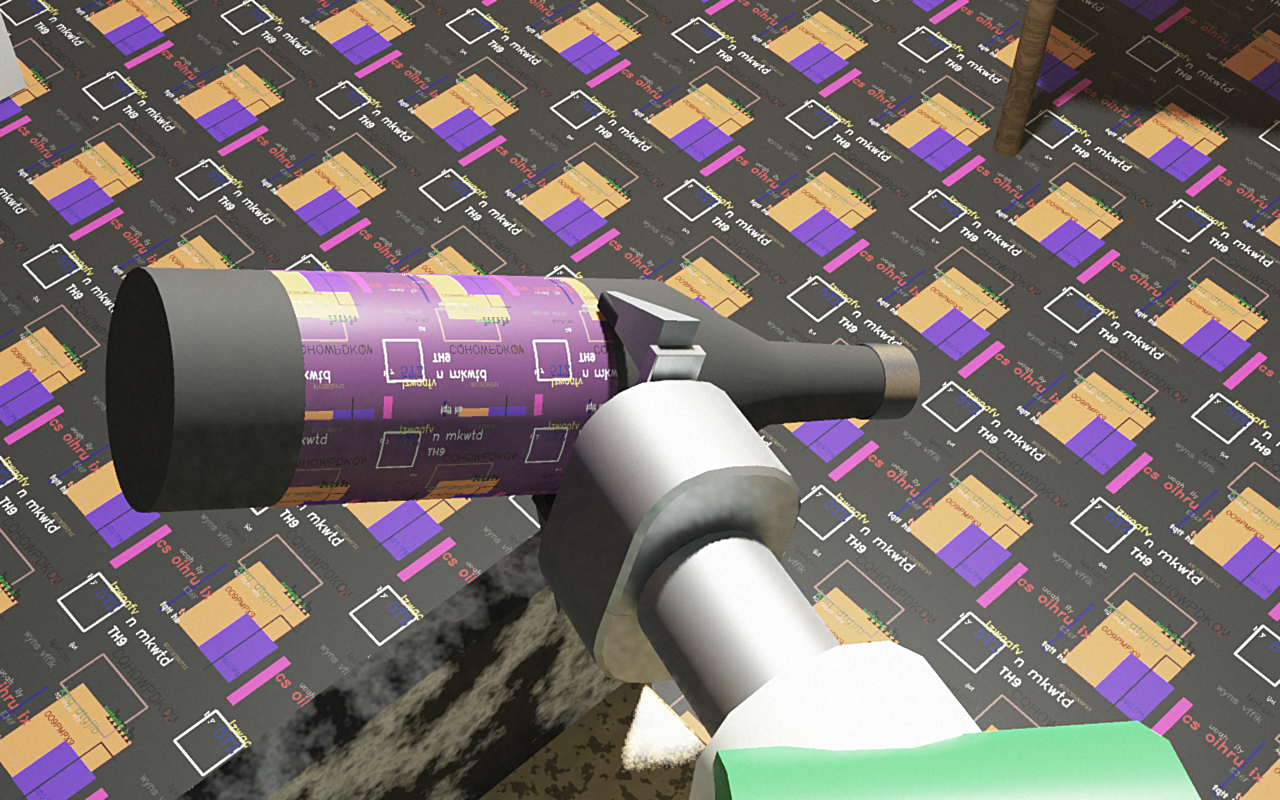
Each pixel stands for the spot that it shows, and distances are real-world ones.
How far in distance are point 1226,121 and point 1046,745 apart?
1618mm

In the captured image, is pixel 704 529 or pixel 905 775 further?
pixel 704 529

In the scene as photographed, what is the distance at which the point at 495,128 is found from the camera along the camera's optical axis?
190.4cm

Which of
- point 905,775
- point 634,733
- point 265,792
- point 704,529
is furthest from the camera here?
point 634,733

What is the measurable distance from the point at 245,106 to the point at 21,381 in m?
0.411

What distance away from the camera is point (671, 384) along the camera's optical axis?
1.840 ft

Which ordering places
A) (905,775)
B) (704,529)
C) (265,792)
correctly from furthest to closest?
(265,792) → (704,529) → (905,775)

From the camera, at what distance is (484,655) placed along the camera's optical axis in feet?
2.133

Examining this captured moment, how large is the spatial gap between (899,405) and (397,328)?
0.734ft

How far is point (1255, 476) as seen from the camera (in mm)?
1643

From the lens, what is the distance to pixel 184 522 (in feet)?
5.233

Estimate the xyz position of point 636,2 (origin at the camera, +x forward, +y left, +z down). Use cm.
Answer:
(203.1, 0.4, -45.4)

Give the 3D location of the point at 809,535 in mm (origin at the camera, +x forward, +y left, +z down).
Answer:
(1597, -152, 122)

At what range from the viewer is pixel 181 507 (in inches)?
21.44

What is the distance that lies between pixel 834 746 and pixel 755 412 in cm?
20.5

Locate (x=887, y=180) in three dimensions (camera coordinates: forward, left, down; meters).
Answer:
(1.866, -0.260, -0.230)

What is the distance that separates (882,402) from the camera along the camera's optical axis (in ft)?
2.254

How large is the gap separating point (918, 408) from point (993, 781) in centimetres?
126.5

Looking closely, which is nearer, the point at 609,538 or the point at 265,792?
the point at 609,538

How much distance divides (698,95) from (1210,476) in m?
0.682

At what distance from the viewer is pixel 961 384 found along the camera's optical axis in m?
1.703

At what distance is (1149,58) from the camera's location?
1986 millimetres

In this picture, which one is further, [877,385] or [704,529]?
[877,385]
